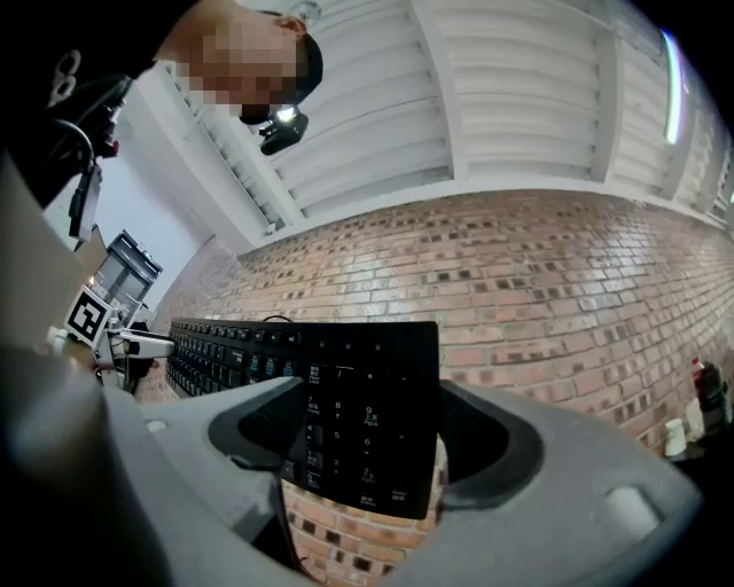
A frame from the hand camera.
1. What distance separates the spot at [268, 266] from the camera (cm)?
The camera sees the spot at [268, 266] at a depth of 116.9 cm.
2. Estimate the real-world distance between the spot at [411, 142] and the spot at [258, 200]. (in cm)
The direct distance between the spot at [411, 142] and the spot at [258, 200] works out to 159.2 cm.
3. In three-dimensional space, how far apart are the spot at [497, 249] and the spot at [268, 266] (cm)?
In the real scene, the spot at [497, 249] and the spot at [268, 266] are separated by 138.3 cm, point to point.
4. Out of the spot at [258, 200] and the spot at [255, 157], which one is the farther away?
Of the two, the spot at [258, 200] and the spot at [255, 157], the farther is the spot at [258, 200].
5. How far from the camera would you say the spot at [421, 214] is (cm)?
The distance between the lens and the spot at [421, 214] is 90.9 cm.
